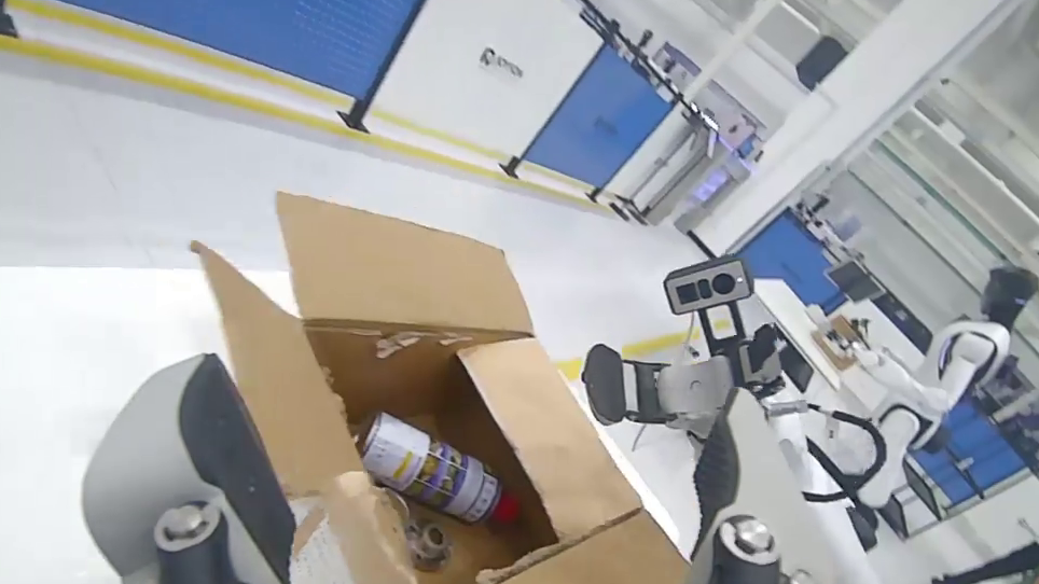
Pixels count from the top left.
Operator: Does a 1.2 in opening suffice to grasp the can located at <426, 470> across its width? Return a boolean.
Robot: False
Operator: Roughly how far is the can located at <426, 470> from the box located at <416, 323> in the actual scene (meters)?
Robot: 0.147 m
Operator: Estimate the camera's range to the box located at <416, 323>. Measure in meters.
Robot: The camera is 0.494 m from the box located at <416, 323>.
